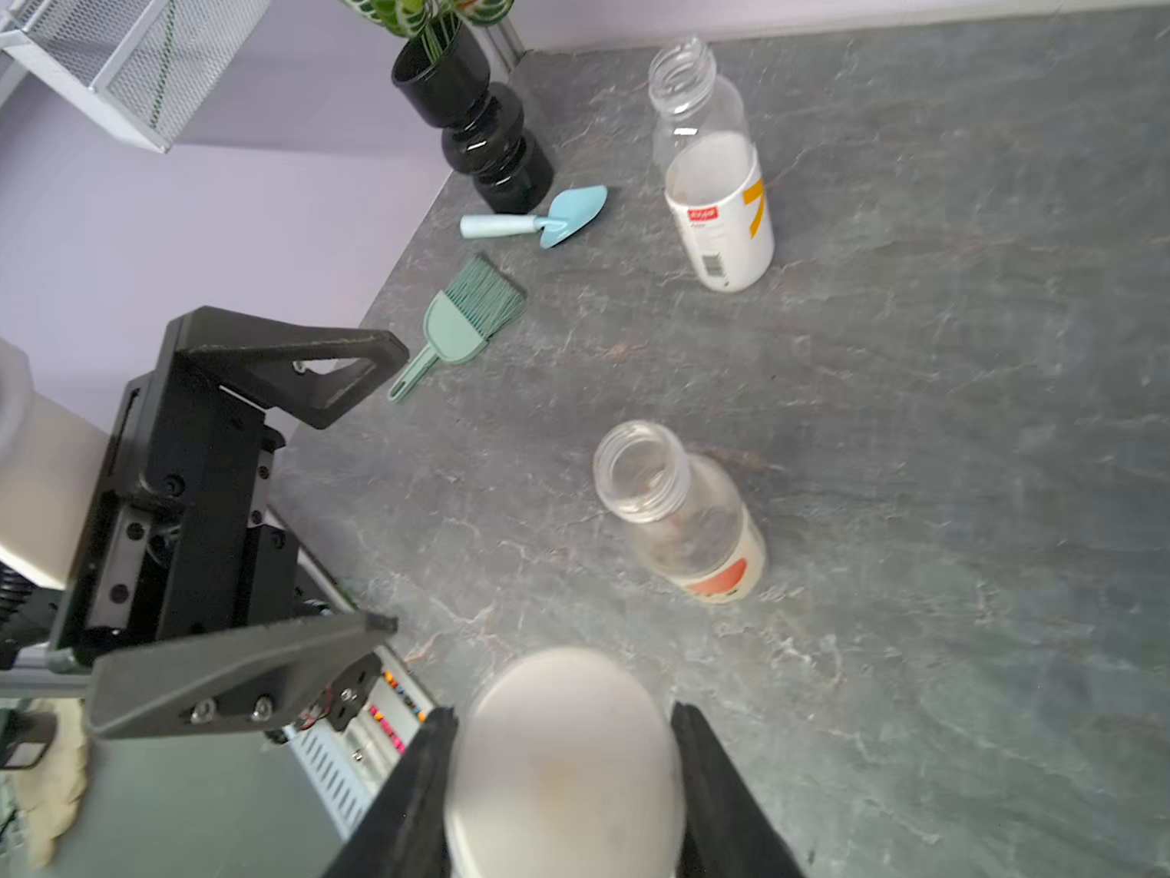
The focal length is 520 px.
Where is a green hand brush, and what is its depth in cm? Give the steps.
Pixel: (483, 302)
Opposite edges: (389, 396), (503, 277)
Span in the image = sqrt((503 - 389)^2 + (396 - 277)^2) = 165 px
Real span: about 18.9 cm
Distance from the camera = focal length * real span / span in the image = 520 * 18.9 / 165 = 59.6 cm
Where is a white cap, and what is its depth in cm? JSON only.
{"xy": [564, 801], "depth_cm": 8.1}
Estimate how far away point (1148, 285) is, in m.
0.316
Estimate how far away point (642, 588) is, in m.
0.398
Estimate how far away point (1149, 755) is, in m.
0.252
